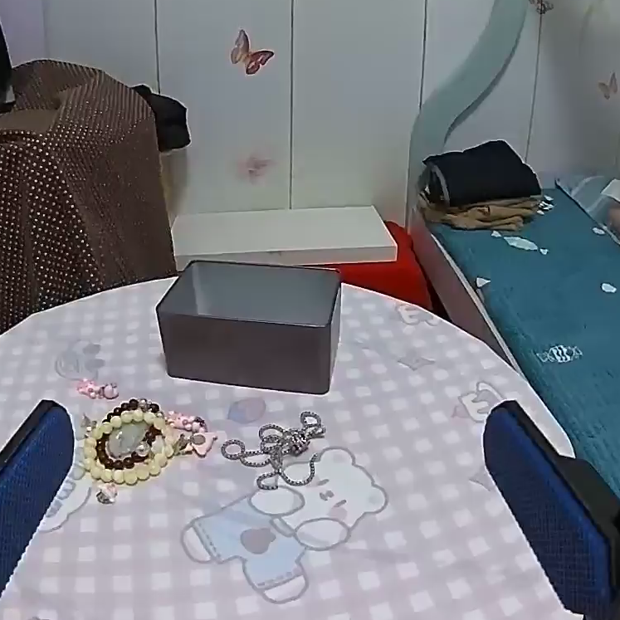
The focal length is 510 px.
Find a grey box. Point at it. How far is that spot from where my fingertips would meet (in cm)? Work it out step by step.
Where the fingertips would meet: pixel (281, 404), depth ~ 12.9 cm
Grey box: pixel (257, 326), depth ~ 39.4 cm
Ahead = object depth - fingertip depth = 39.4 - 12.9 = 26.5 cm
Right of the fingertips ~ -1.6 cm
Down from the fingertips ~ 1.3 cm
Distance = sqrt(ahead**2 + right**2 + down**2) = sqrt(26.5**2 + (-1.6)**2 + 1.3**2) = 26.6 cm
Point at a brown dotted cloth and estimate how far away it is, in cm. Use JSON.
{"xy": [21, 211], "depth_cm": 79.4}
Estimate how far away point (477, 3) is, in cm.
134.1
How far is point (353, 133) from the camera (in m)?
1.532
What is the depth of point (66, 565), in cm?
26.5
